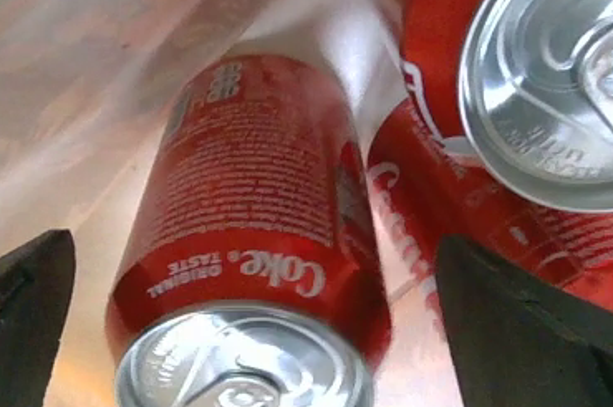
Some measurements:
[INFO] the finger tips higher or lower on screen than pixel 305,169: lower
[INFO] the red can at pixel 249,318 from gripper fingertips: 1.4 inches
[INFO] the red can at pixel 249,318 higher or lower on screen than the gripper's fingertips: lower
